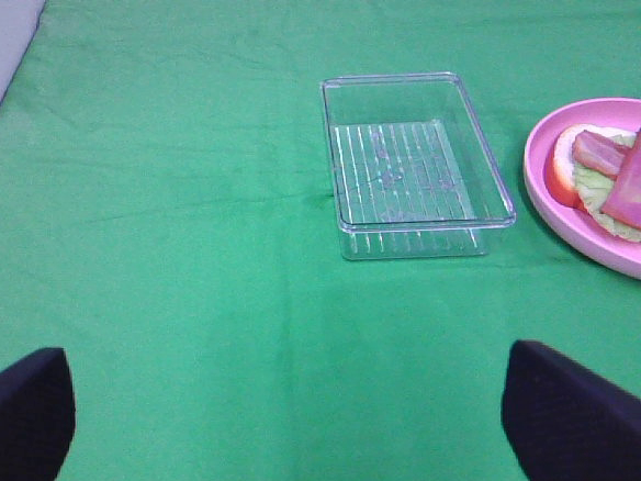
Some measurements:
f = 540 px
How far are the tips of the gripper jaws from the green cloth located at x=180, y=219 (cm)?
37.1 cm

